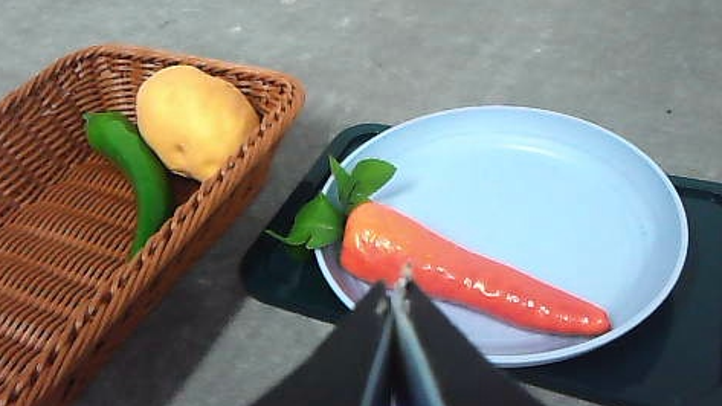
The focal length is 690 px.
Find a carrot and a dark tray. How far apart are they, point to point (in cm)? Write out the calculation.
Carrot: at (386, 240), depth ≈ 34.3 cm
Dark tray: at (681, 370), depth ≈ 31.5 cm
Offset in the image plane ≈ 14.6 cm
Depth offset = 34.3 - 31.5 = 2.8 cm
Distance = √(offset in the image plane² + depth offset²) = √(14.6² + 2.8²) = 14.9 cm
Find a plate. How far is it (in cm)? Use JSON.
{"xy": [542, 191], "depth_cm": 40.9}
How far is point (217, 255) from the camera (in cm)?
40.8
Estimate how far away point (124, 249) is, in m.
0.405
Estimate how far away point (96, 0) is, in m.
0.710
